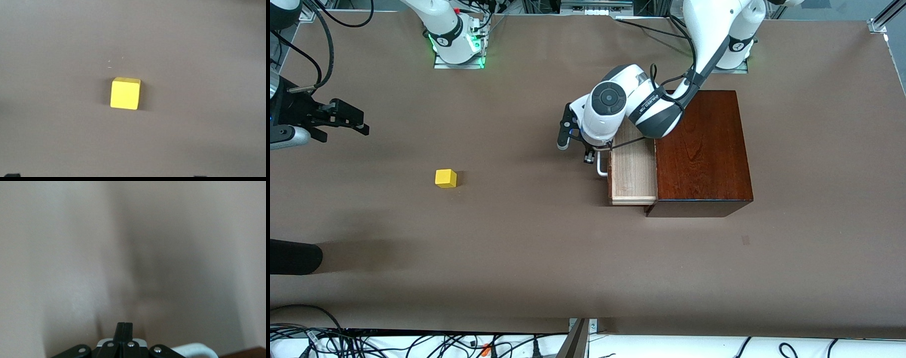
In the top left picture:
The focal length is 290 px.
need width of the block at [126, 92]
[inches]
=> 2.1 inches.
